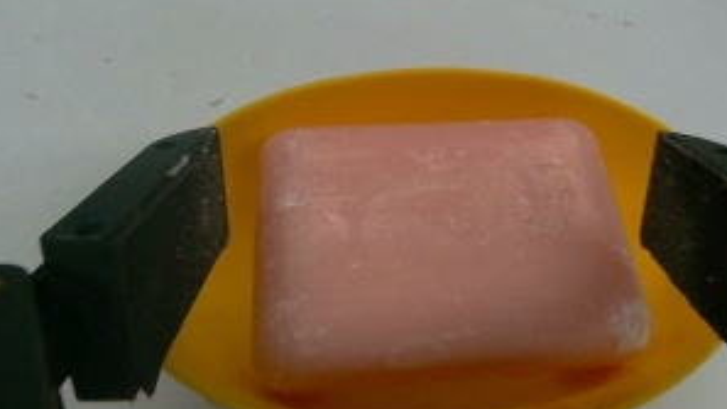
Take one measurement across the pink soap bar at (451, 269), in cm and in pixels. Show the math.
Actual span ~ 4.9 cm
Opposite edges: (445, 124), (455, 364)
Span in pixels = sqrt((455 - 445)**2 + (364 - 124)**2) = 240 px
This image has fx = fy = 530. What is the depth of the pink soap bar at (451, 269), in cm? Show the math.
Distance from the camera = focal length * actual span / span in pixels = 530 * 4.9 / 240 = 10.8 cm
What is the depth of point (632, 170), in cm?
12.1
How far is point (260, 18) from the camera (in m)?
0.203
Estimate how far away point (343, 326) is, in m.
0.098
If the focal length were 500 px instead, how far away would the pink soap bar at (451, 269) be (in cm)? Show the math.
Distance from the camera = focal length * actual span / span in pixels = 500 * 4.9 / 240 = 10.2 cm
